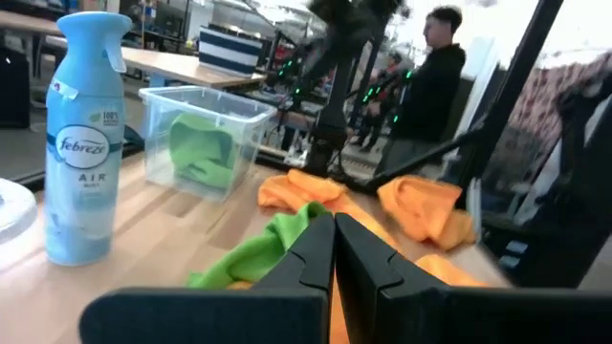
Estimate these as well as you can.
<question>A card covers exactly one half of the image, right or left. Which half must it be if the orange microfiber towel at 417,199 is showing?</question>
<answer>Left</answer>
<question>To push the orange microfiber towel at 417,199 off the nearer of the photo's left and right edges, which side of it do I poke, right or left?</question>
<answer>Left</answer>
